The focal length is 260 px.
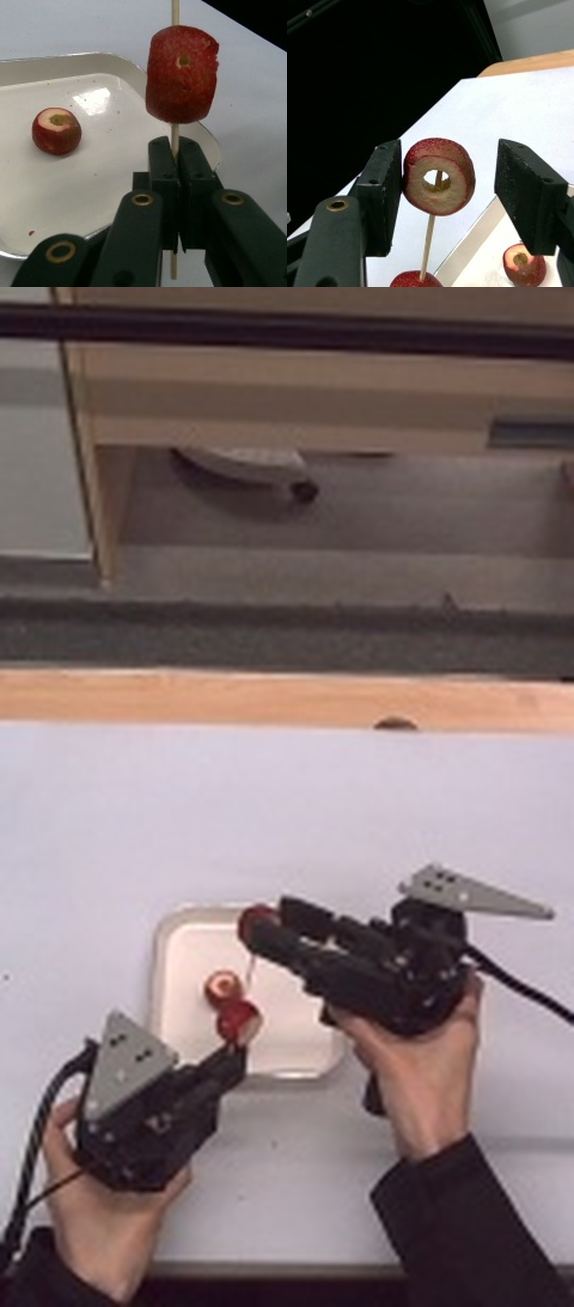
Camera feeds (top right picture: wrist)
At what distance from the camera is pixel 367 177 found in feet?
0.259

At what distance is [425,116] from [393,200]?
0.490m

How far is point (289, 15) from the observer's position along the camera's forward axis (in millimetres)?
1054

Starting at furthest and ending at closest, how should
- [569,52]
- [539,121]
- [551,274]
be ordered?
[569,52] → [539,121] → [551,274]

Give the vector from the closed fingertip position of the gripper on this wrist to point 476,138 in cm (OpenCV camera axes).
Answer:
(6.0, -1.4, 27.4)

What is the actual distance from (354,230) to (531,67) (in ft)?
1.700

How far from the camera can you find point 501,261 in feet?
0.702

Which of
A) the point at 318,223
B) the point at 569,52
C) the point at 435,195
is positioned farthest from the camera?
the point at 569,52

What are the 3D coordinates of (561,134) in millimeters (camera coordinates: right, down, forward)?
(148, -10, 294)

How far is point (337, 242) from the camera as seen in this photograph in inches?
2.23

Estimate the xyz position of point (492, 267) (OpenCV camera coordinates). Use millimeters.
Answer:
(51, 102, 214)

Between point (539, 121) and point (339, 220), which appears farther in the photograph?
point (539, 121)

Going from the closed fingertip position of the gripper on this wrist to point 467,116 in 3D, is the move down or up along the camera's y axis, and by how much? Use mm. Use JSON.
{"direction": "up", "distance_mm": 54}

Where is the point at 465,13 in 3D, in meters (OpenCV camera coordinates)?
(0.183, -0.677, 1.351)

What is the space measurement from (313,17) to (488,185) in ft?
3.743

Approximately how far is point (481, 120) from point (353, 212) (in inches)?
14.70

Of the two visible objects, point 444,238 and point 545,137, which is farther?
point 545,137

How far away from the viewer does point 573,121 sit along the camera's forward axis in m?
0.300

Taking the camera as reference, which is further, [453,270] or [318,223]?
[453,270]

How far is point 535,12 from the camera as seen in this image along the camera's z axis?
1457 mm

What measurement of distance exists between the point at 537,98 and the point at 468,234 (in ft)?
0.784

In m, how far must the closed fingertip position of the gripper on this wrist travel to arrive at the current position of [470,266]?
0.154

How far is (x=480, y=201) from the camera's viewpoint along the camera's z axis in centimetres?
28.3

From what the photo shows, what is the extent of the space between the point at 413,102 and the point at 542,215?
4.401ft

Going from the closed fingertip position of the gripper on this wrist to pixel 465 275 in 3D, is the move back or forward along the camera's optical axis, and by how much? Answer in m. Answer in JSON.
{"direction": "forward", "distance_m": 0.109}

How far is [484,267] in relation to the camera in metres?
0.218

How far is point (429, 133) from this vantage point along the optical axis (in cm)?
48.9
